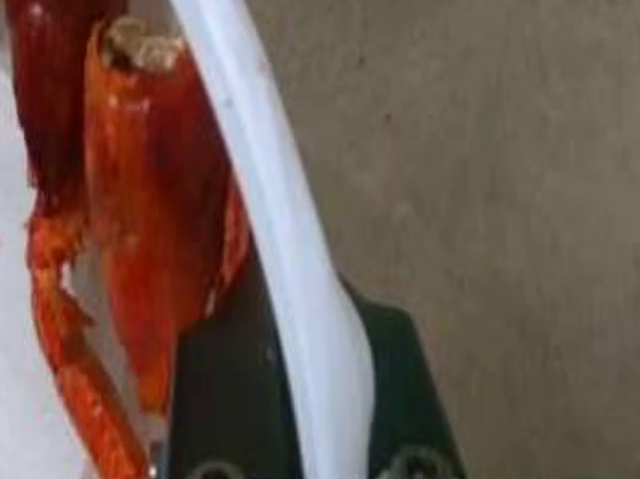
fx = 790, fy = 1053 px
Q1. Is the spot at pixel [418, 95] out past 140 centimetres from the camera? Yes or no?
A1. no

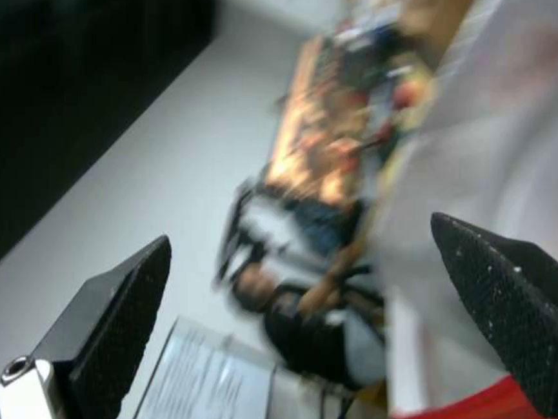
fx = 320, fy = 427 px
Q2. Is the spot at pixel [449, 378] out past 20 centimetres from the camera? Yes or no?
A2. yes

